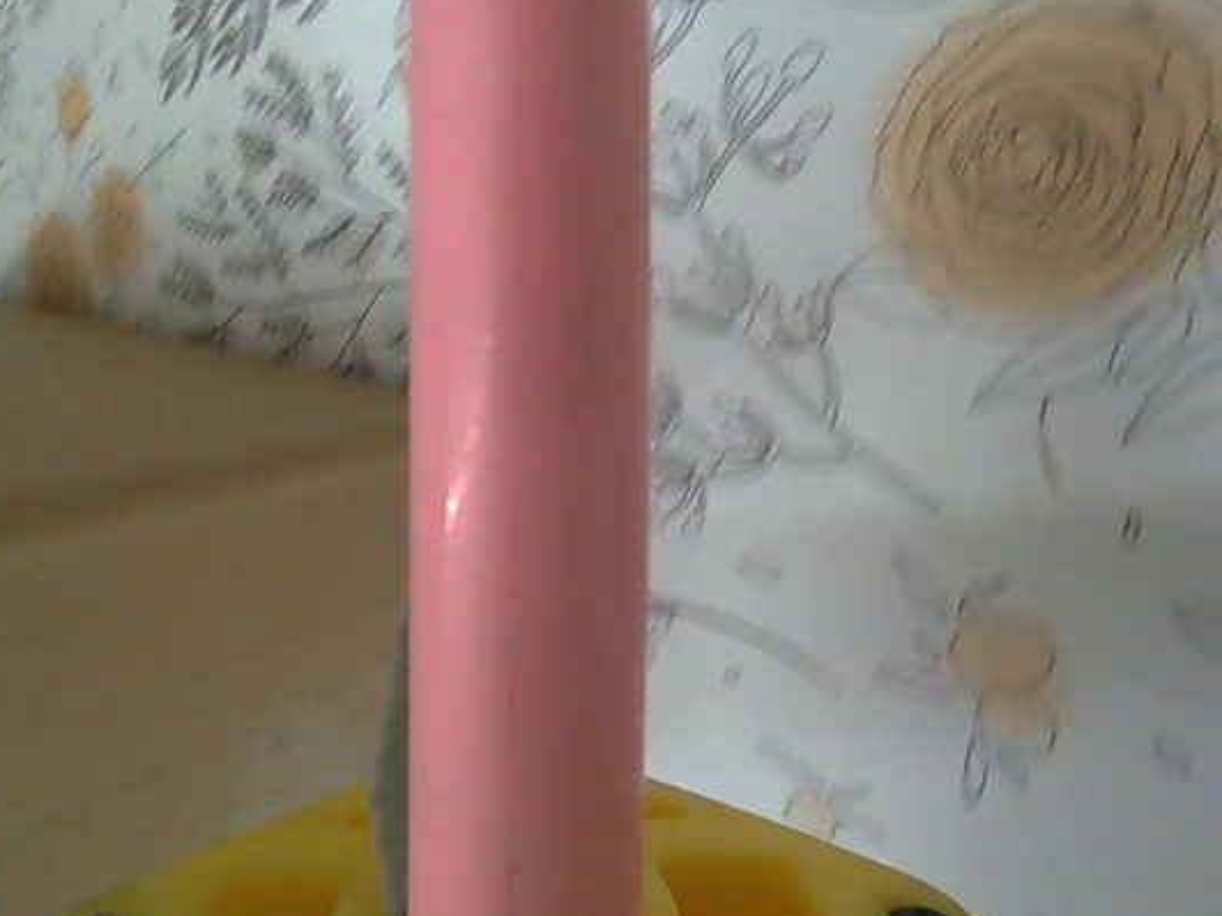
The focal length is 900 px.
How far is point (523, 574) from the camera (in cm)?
4.8
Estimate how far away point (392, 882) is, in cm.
7.0
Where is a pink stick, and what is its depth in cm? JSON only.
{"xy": [528, 383], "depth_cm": 4.8}
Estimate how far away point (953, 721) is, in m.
0.128
